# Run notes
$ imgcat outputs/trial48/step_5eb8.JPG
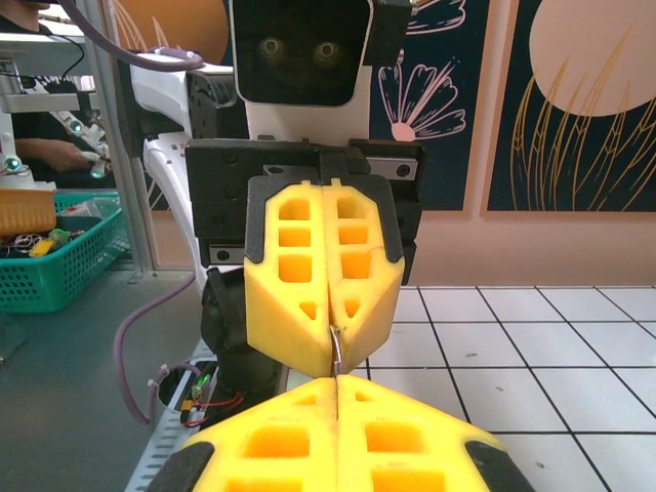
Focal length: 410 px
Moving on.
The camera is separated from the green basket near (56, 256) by fifty-seven centimetres.
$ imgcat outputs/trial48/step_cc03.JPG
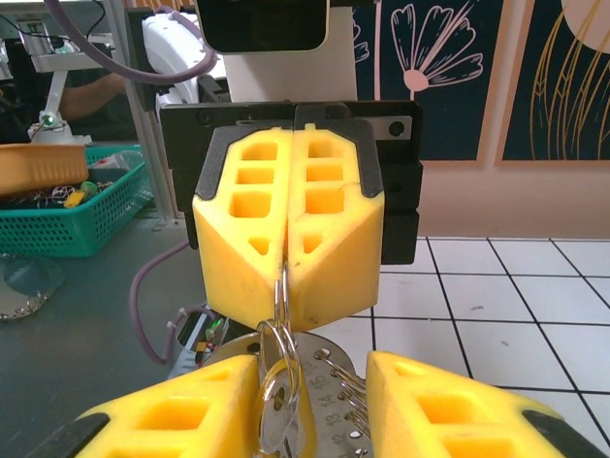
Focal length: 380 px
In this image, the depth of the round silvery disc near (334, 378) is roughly ten centimetres.
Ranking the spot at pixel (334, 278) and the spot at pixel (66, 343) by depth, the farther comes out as the spot at pixel (66, 343).
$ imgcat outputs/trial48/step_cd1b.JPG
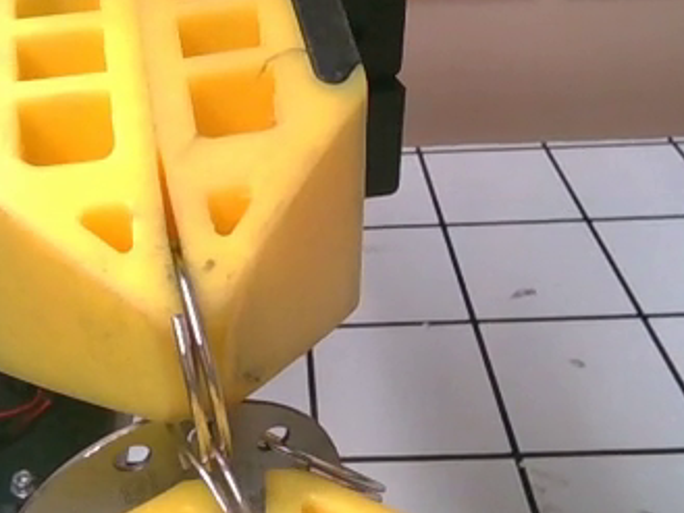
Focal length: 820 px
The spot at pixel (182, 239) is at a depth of eight centimetres.
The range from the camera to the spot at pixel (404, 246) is fifty-seven centimetres.
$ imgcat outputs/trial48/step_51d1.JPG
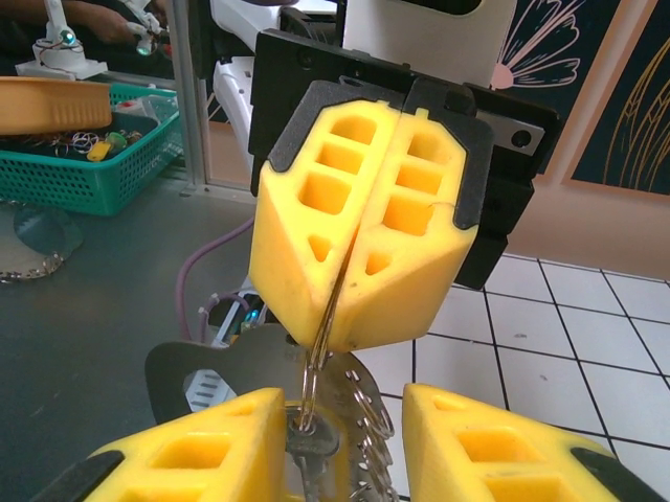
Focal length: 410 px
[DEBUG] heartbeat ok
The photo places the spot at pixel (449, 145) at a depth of eleven centimetres.
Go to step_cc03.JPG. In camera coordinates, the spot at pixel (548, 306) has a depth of forty-nine centimetres.
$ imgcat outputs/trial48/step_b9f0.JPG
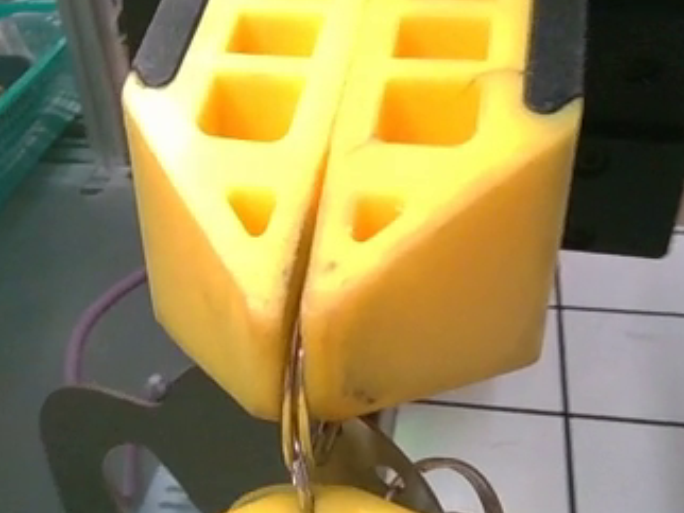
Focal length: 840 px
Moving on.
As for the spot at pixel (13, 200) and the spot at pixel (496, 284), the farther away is the spot at pixel (13, 200).
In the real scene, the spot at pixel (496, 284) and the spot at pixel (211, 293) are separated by three centimetres, point to point.
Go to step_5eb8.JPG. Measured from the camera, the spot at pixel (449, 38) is sixty-one centimetres away.
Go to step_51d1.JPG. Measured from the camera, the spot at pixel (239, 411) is eight centimetres away.
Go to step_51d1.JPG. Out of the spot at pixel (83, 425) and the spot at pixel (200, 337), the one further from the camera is the spot at pixel (200, 337).
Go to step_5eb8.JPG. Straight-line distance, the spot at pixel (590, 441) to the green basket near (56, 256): sixty-nine centimetres.
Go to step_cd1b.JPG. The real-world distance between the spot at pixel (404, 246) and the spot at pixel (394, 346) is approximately ten centimetres.
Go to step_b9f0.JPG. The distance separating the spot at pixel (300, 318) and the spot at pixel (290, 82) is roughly three centimetres.
